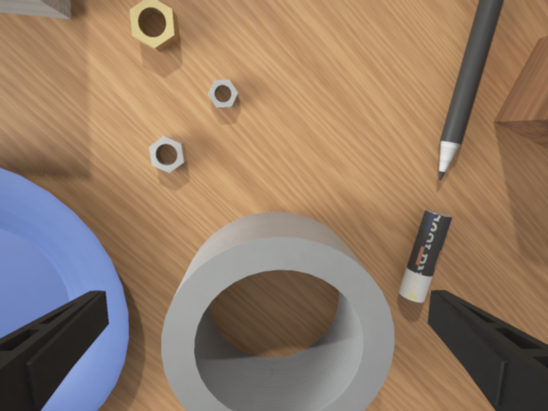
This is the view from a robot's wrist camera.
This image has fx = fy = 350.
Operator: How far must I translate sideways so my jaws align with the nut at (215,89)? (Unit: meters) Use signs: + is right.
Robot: -0.027
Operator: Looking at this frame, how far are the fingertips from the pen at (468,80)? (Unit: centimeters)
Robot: 14.9
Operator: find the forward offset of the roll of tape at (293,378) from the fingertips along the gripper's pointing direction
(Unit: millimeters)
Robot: 62
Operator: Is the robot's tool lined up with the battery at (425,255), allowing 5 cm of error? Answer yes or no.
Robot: No.
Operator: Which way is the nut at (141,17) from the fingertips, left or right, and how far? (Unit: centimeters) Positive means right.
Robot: -6.0
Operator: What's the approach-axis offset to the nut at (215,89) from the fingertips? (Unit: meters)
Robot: 0.075
